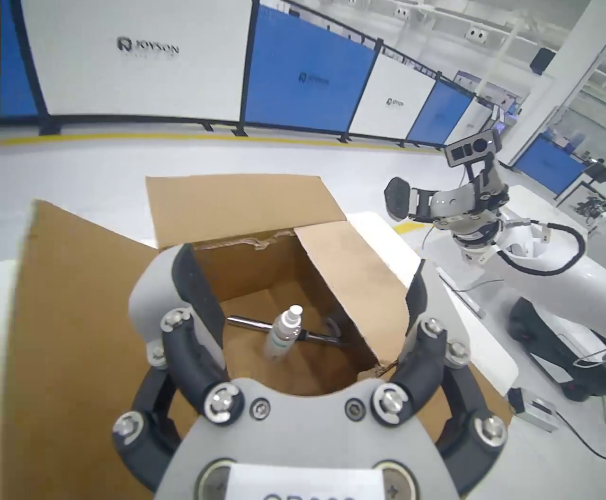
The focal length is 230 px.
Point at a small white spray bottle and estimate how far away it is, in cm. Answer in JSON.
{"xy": [284, 333], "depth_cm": 29.9}
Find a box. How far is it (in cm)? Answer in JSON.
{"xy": [236, 209], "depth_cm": 34.1}
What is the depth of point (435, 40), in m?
4.432
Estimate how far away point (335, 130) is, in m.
2.791
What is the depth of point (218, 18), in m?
1.544
